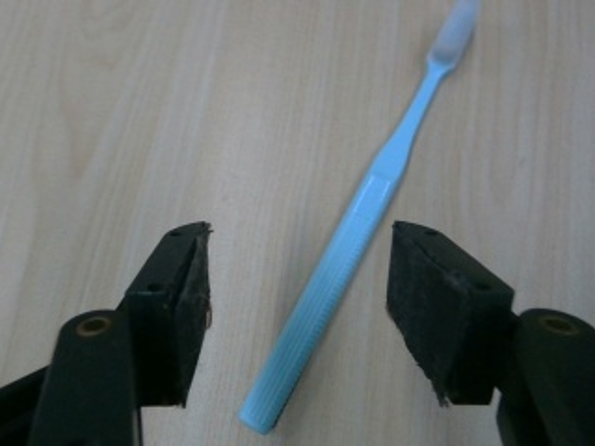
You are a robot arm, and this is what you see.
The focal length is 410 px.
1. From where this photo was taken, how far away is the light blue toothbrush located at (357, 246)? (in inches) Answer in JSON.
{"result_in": 6.0}
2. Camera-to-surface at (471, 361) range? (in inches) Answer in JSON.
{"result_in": 2.9}
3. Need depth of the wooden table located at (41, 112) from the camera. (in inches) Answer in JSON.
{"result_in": 7.3}
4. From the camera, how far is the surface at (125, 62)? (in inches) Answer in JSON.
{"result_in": 7.4}
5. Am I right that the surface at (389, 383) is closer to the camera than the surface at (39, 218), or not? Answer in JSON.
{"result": true}
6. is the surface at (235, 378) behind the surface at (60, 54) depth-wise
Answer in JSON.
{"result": false}
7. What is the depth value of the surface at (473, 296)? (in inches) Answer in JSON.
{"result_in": 2.8}
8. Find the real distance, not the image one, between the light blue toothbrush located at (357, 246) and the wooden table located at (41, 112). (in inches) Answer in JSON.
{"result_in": 6.3}
